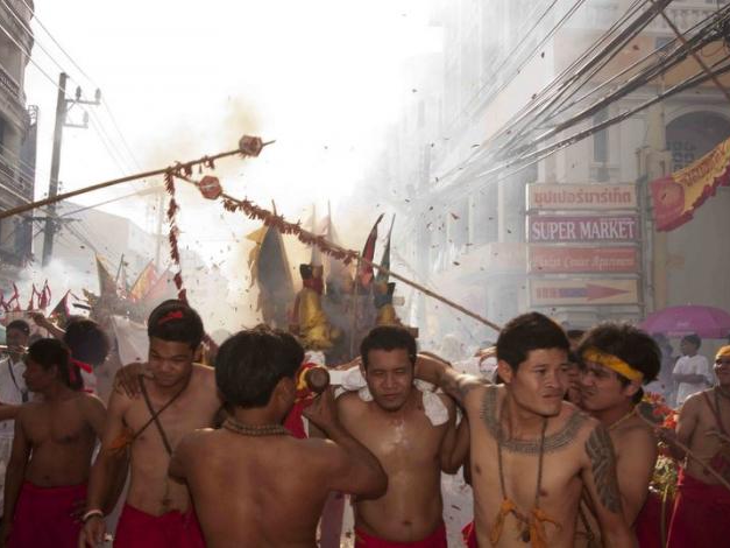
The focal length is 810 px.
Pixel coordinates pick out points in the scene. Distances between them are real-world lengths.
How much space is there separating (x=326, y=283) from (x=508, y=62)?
2377cm

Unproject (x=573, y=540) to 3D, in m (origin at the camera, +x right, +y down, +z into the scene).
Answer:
(0.91, 1.17, 3.56)

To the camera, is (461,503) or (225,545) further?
(461,503)

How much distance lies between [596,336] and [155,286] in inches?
568

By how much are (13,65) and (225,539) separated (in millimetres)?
32176

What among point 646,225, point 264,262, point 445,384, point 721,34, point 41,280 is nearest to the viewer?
point 445,384

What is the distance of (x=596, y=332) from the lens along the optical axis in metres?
4.22

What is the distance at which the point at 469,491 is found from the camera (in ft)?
31.6

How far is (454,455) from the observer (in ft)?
14.1

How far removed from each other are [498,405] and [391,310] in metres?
6.06

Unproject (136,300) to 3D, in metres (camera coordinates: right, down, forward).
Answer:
(-4.67, 0.54, 16.63)

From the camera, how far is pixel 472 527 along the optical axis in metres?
4.11

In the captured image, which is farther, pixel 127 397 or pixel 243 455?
pixel 127 397

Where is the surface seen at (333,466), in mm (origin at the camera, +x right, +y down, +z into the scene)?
(-119, 727, 3065)

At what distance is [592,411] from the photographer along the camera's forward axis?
4.14 m

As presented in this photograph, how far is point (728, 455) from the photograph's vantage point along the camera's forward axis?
580 cm

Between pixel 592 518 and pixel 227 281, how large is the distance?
64.9ft

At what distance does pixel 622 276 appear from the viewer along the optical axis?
82.8ft

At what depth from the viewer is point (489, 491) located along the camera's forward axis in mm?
3652

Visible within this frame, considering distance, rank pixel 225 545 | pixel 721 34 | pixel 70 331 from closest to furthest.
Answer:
pixel 225 545
pixel 70 331
pixel 721 34

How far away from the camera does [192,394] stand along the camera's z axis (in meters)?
4.47

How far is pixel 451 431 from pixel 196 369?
4.86 feet
